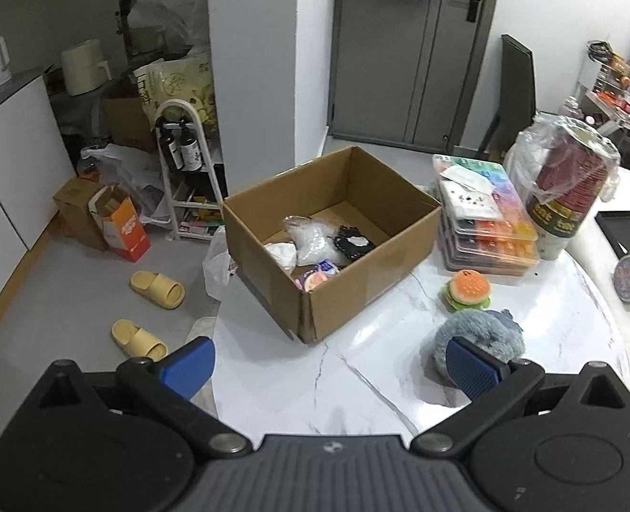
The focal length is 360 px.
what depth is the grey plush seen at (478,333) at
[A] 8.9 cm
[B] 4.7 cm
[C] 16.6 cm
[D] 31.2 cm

D

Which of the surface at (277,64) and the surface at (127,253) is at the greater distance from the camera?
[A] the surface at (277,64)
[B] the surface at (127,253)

B

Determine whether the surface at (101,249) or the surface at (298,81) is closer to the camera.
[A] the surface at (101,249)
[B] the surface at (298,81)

B

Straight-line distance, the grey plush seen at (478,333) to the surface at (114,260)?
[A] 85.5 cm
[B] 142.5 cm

B

